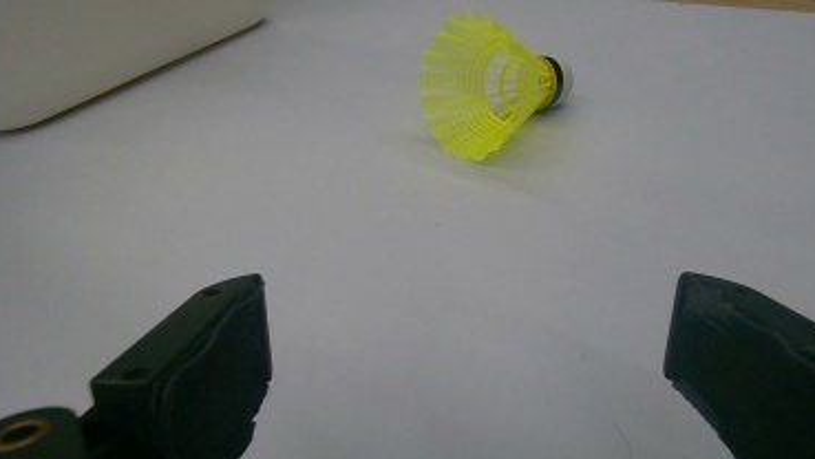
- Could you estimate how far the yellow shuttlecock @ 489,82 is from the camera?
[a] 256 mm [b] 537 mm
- a
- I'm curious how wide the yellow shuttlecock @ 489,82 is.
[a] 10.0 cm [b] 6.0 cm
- b
